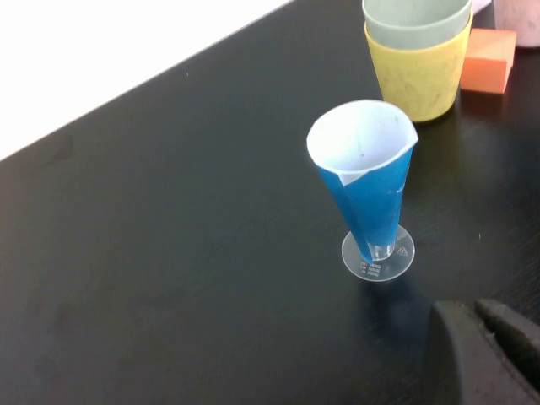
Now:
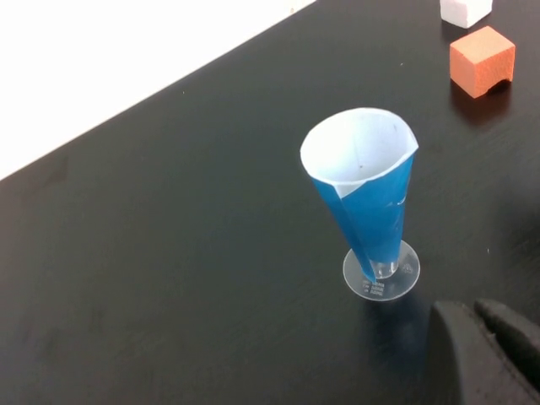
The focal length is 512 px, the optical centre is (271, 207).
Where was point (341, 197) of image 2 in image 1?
[344, 184]
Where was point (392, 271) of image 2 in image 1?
[388, 253]
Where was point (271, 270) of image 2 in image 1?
[273, 250]
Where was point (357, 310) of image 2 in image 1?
[354, 290]
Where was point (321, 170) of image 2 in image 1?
[326, 159]
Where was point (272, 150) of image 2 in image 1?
[275, 135]
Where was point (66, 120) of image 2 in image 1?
[72, 99]
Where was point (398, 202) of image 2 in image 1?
[397, 190]
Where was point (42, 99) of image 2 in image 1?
[49, 78]
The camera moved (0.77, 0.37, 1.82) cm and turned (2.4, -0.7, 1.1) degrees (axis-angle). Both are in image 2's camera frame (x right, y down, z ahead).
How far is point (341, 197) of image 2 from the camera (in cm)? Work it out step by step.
Same point in image 1: (344, 184)
Lens distortion: small
Without the rotation = (344, 184) rotated by (-2.4, 0.7, -1.1) degrees = (350, 204)
Shift in x = 350 - 341 = 9 px, too small to triangulate
Depth by eye ≈ 26.4 cm
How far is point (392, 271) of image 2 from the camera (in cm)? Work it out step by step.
Same point in image 1: (388, 253)
Lens distortion: small
Without the rotation = (388, 253) rotated by (-2.4, 0.7, -1.1) degrees = (396, 273)
Shift in x = 396 - 392 = 4 px, too small to triangulate
Depth by eye ≈ 35.4 cm
